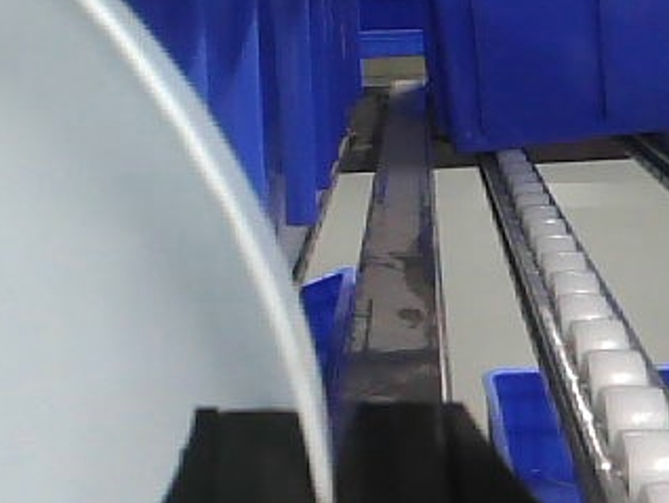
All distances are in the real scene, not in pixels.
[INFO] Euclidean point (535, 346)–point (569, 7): 415 millimeters
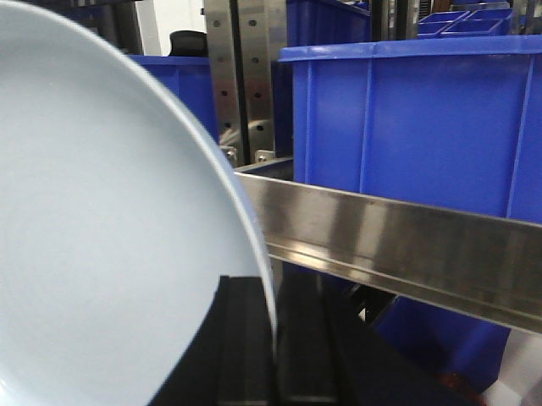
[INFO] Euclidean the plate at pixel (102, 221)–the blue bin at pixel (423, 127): 349 millimeters
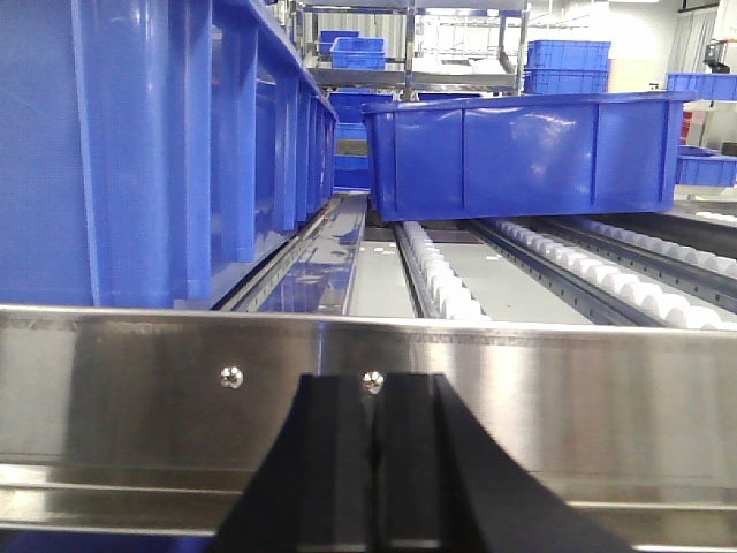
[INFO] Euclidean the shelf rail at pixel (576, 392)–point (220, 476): 143 millimeters
